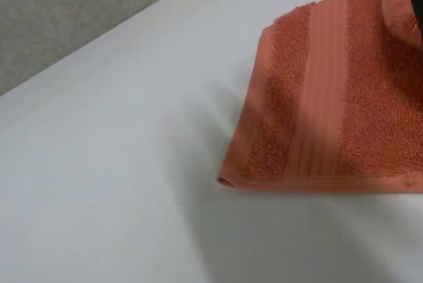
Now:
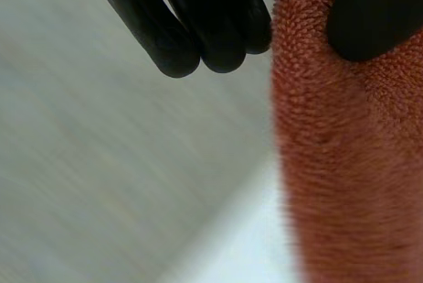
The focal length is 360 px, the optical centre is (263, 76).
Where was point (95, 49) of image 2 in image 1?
out of view
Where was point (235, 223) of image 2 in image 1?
[119, 18]
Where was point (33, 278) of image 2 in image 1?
out of view
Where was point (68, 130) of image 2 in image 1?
out of view
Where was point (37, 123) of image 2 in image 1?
out of view
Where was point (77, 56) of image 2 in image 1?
out of view
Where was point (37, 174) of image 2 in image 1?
out of view
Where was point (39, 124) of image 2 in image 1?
out of view
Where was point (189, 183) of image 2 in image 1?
out of view
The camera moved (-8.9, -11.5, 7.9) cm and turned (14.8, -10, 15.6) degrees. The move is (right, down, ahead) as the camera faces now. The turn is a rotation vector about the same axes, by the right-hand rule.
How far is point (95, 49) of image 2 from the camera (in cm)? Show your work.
Match in image 1: out of view, so can't triangulate
Depth by eye ~ 49.5 cm
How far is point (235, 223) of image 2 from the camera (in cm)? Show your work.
Match in image 1: (119, 18)
Lens distortion: small
With the camera's turn undone = (119, 18) rotated by (-14.8, 10, -15.6) degrees = (190, 142)
Shift in y = 142 - 223 = -81 px
Pixels from centre = 142 - 76 = 66 px
Depth = (focal length * move down - pixels from centre * move ahead) / shift = (360 * (-11.5) - 66 * 7.9) / (-81) = (-4140 - 521.4) / (-81) = -4661.4 / (-81) = 57.5 cm
